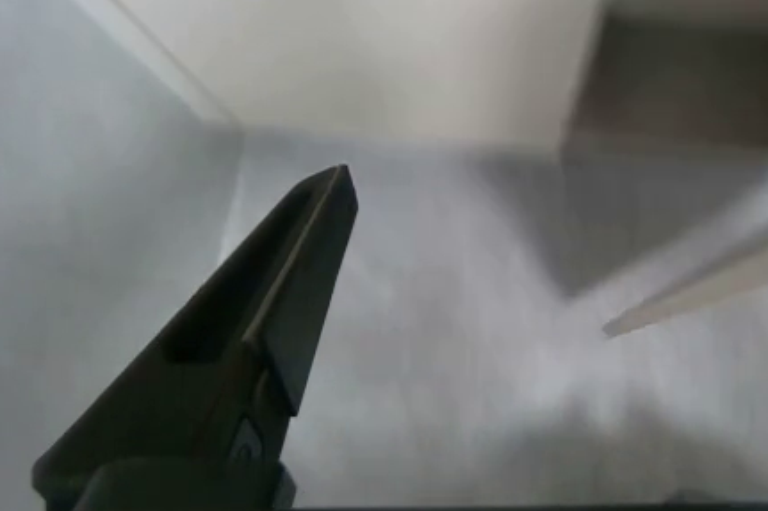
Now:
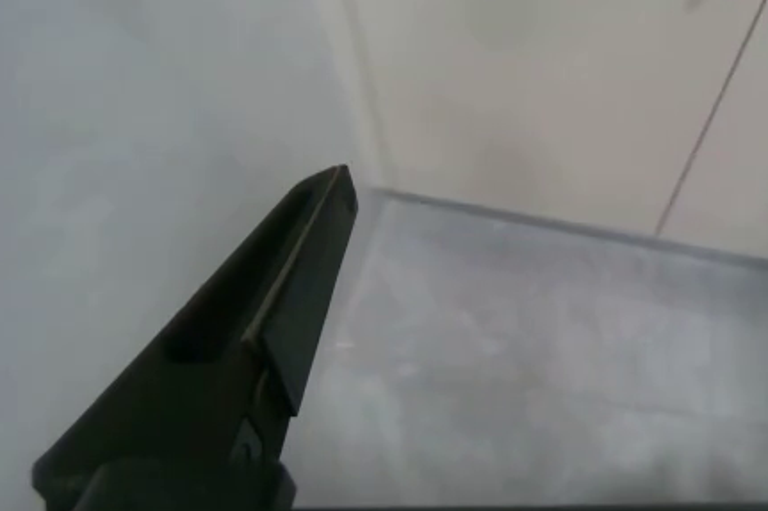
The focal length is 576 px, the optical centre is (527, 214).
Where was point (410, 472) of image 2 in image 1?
[313, 441]
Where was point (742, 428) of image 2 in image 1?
[662, 346]
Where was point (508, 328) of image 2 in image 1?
[404, 268]
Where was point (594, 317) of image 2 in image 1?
[499, 243]
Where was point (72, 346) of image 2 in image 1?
out of view
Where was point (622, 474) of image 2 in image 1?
[537, 411]
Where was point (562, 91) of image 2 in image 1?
[383, 19]
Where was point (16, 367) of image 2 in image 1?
out of view
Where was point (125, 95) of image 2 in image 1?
out of view
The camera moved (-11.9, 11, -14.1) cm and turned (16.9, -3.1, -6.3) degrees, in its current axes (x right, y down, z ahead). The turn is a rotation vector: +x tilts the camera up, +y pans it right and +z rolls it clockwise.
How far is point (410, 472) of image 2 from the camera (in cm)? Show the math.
Same point in image 1: (313, 441)
Lens distortion: small
Without the rotation = (313, 441) rotated by (-16.9, 3.1, 6.3) degrees = (277, 632)
Parallax in y = 632 − 472 = 160 px
Pixels from centre = 632 − 214 = 418 px
Depth = (focal length × move down − pixels from centre × move ahead) ÷ parallax = (576 × 11 − 418 × (-14.1)) ÷ 160 = (6336 − (-5893.8)) ÷ 160 = 12229.8 ÷ 160 = 76.4 cm
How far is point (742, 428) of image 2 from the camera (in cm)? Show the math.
Same point in image 1: (662, 346)
Lens distortion: small
Without the rotation = (662, 346) rotated by (-16.9, 3.1, 6.3) degrees = (687, 566)
Parallax in y = 566 − 428 = 138 px
Pixels from centre = 566 − 214 = 352 px
Depth = (focal length × move down − pixels from centre × move ahead) ÷ parallax = (576 × 11 − 352 × (-14.1)) ÷ 138 = (6336 − (-4963.2)) ÷ 138 = 11299.2 ÷ 138 = 81.9 cm
